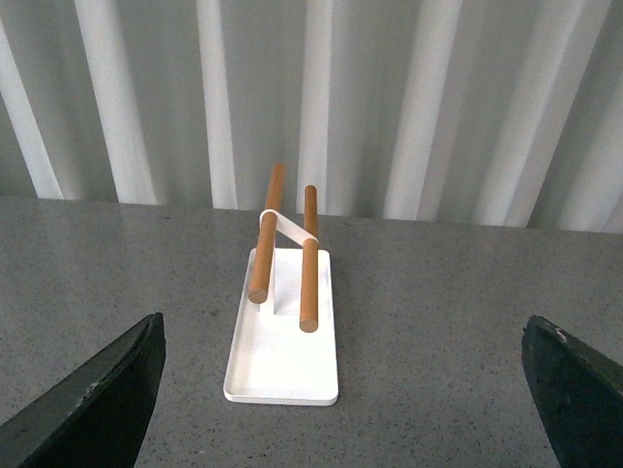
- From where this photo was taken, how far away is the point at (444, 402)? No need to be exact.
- 0.41 m.
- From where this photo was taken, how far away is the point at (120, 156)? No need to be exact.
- 0.68 m.
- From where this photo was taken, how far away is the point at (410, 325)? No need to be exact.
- 0.50 m.
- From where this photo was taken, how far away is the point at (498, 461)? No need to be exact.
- 0.36 m.
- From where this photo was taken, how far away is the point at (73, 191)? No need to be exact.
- 0.72 m.
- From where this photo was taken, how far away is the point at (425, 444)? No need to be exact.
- 0.37 m.
